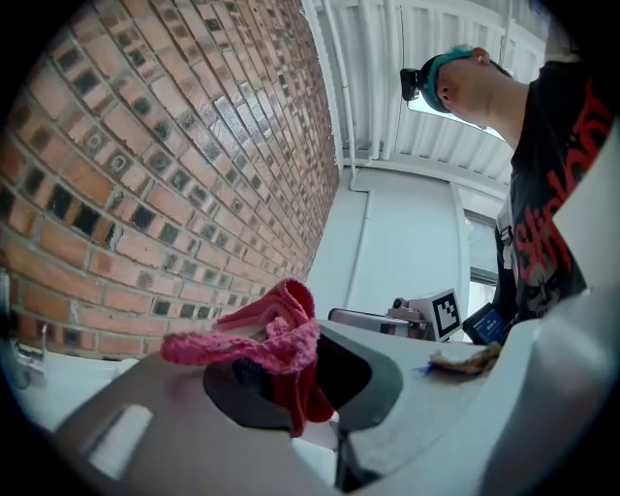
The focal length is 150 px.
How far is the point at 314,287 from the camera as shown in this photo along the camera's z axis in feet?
3.941

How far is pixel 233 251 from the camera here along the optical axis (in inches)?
18.64

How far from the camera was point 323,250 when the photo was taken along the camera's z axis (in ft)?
4.330

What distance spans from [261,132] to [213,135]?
0.203 metres

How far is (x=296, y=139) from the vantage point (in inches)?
25.73

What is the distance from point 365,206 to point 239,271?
4.263ft

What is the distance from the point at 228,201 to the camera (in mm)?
409

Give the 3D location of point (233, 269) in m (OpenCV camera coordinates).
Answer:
(-0.287, 0.086, 0.487)

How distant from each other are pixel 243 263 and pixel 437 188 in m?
1.954

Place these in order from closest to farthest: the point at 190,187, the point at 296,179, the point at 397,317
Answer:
the point at 397,317 → the point at 190,187 → the point at 296,179

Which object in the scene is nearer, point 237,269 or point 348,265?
point 237,269

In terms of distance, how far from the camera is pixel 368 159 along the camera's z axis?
54.24 inches

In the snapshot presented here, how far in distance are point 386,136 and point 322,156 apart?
2.334 feet

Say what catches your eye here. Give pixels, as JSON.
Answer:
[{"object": "brick wall", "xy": [146, 175]}, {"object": "cloth", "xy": [272, 334]}]

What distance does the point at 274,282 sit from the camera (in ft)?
2.514

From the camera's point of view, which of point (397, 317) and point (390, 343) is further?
point (397, 317)

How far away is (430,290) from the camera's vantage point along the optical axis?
955 millimetres

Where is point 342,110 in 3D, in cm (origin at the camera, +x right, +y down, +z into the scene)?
(30.3, -141.3, 118.8)
